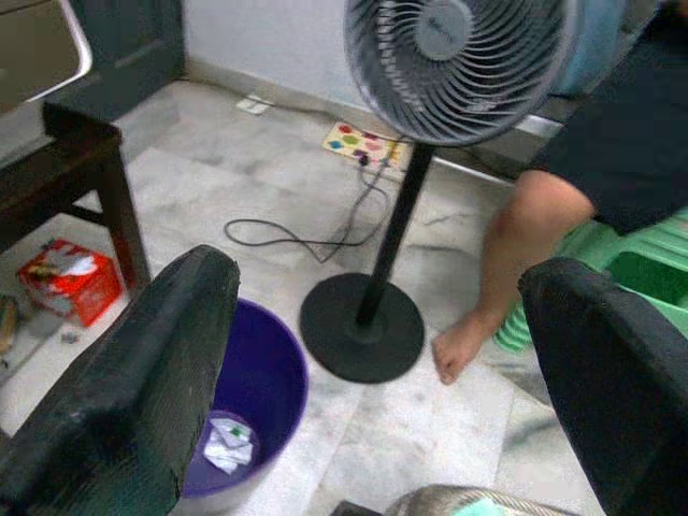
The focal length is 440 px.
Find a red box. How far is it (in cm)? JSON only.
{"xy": [71, 280], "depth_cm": 84.0}
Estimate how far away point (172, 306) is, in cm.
7.0
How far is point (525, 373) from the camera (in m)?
1.008
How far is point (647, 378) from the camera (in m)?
0.063
